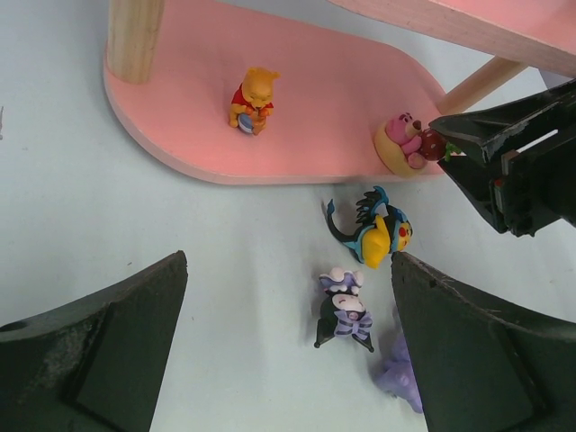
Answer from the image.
In 3D, how far are the fingertips from the orange-yellow bear toy @ column 252, row 99? No need to be exact. Reply in plain English. The gap between the jaw tips and the orange-yellow bear toy @ column 252, row 99 is about 15 cm.
Is the black-eared toy @ column 346, row 306 on the left or right of the gripper as seen in the photo? Reply in plain English. To line up with the black-eared toy @ column 346, row 306, the gripper must shift right.
How far left/right must the TCP travel to sit in line with the purple toy @ column 400, row 378? No need to be exact. Reply in plain English. The lateral move that lines the hand up with the purple toy @ column 400, row 378 is 8 cm to the right.
Is the target, the blue-yellow toy @ column 378, row 233, left or right of where the fingers are? Reply in plain English. For alignment with the blue-yellow toy @ column 378, row 233, the direction of travel is right.
